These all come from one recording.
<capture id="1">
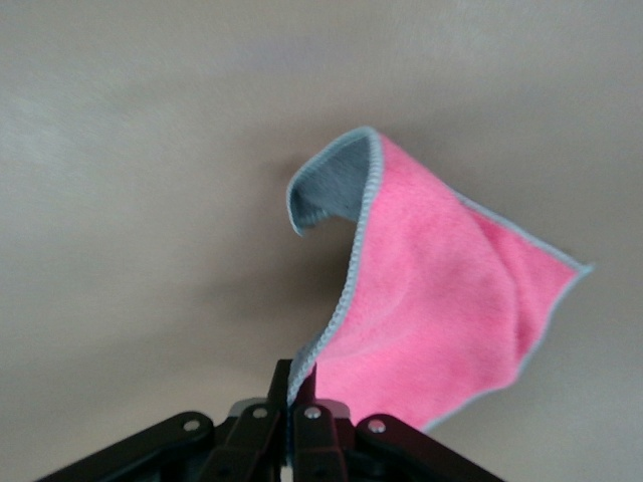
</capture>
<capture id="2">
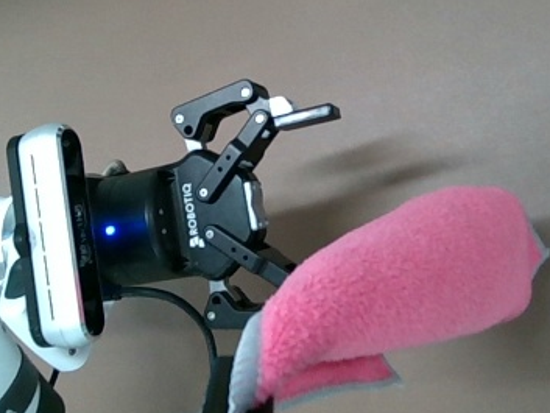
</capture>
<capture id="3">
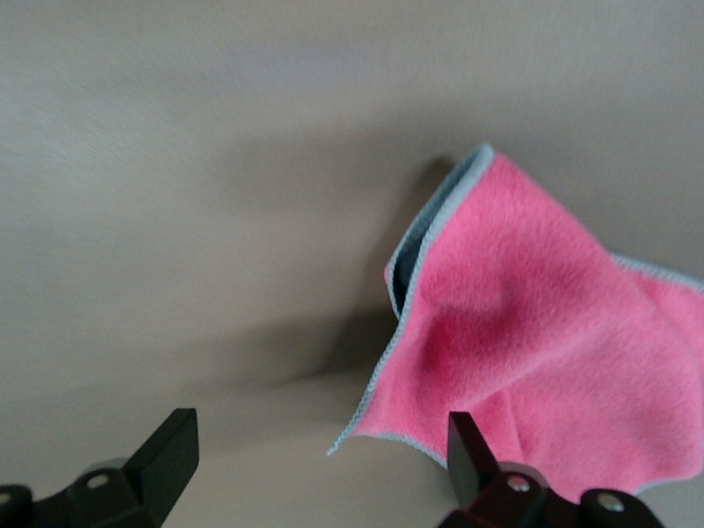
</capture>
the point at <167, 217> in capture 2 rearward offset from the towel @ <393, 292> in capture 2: 8.1 in
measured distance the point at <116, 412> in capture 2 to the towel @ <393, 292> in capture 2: 21.8 in
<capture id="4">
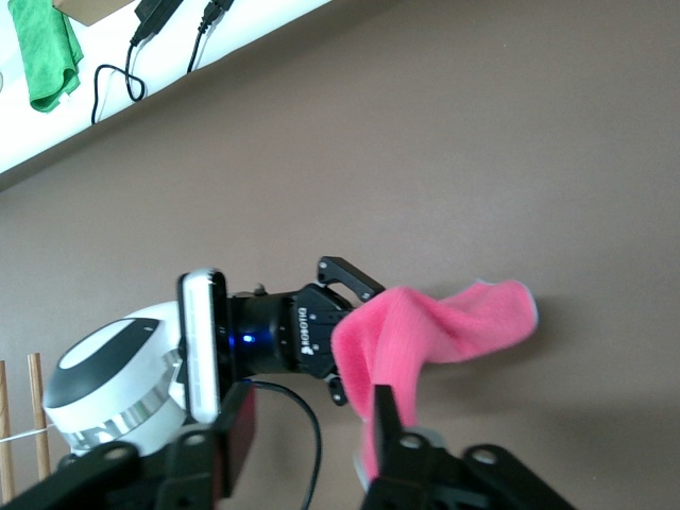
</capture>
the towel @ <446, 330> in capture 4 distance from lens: 11.4 in
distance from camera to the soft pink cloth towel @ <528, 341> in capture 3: 7.1 in
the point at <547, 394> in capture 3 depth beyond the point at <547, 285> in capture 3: 1.9 in
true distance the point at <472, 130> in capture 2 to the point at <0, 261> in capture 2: 14.0 in
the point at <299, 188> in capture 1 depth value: 9.0 in
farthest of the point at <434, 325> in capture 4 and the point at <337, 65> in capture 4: the point at <337, 65> in capture 4
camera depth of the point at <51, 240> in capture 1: 8.7 in
